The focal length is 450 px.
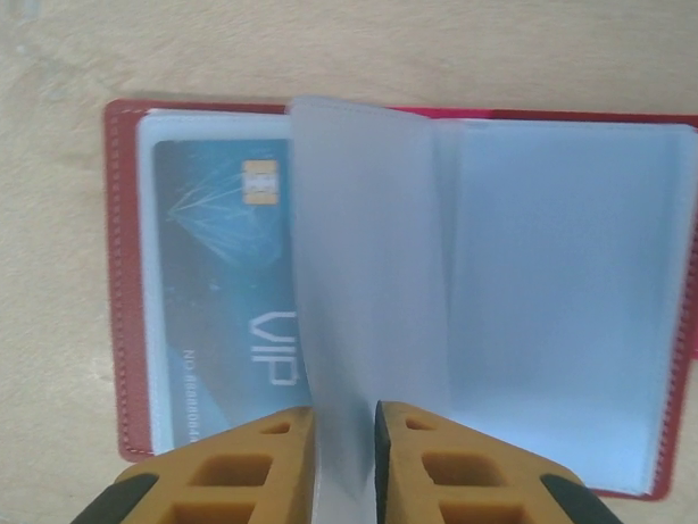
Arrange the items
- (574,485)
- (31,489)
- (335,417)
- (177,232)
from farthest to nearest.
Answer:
(31,489), (177,232), (335,417), (574,485)

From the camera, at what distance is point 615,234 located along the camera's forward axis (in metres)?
0.112

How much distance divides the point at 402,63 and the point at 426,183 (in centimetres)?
3.3

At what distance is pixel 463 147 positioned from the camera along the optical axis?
0.113 metres

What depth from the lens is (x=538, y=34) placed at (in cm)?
11.4

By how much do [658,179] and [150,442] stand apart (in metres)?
0.156

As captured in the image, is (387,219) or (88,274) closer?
(387,219)

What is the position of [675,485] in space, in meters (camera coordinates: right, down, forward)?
(0.094, 0.064, 0.128)

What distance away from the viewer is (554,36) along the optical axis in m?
0.114

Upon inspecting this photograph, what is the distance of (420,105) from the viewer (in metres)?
0.119

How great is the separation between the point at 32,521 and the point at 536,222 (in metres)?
0.181

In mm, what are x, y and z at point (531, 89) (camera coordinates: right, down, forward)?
(47, -45, 116)

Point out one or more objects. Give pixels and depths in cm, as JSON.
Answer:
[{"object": "thin frosted sleeve leaf", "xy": [360, 255], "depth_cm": 10.6}, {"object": "blue card", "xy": [218, 289], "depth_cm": 12.0}]

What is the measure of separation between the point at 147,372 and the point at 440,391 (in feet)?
0.273

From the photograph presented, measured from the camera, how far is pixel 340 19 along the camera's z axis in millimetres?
117

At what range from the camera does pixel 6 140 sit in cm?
12.8

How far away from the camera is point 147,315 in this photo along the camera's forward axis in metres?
0.124

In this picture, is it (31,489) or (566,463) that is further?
(31,489)
